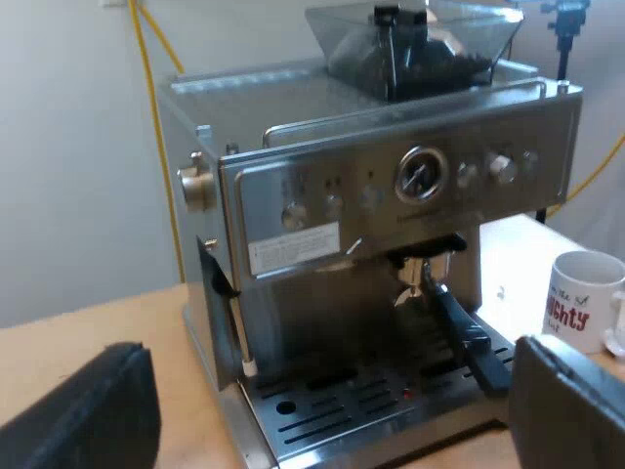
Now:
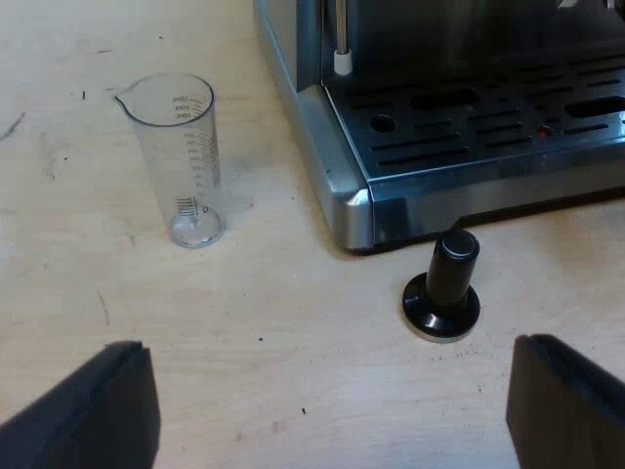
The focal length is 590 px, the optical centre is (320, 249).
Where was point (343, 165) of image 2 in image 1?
[258, 449]
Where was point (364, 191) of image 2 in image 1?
[275, 468]
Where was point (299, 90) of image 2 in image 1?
[220, 389]
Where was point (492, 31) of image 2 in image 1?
[358, 322]
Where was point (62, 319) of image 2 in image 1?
out of view
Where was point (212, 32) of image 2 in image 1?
[151, 343]
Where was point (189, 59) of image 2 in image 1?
hidden
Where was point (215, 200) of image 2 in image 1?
out of view
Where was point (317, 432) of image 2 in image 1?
out of view
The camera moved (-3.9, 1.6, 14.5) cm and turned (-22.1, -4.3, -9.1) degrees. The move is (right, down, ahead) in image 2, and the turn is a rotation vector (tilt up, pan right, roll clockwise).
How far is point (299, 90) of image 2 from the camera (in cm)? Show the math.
Same point in image 1: (220, 389)
Lens distortion: small
With the camera's turn undone = (220, 389) rotated by (22.1, 4.3, 9.1) degrees = (264, 145)
Shift in y = 145 − 90 = 55 px
Pixels from centre = 145 − 249 = -104 px
Depth = (focal length × move down − pixels from centre × move ahead) ÷ shift = (590 × 1.6 − (-104) × 14.5) ÷ 55 = (944 − (-1508)) ÷ 55 = 2452 ÷ 55 = 44.6 cm
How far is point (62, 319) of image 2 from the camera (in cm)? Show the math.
Same point in image 1: out of view, so can't triangulate
Depth by eye ≈ 38.2 cm
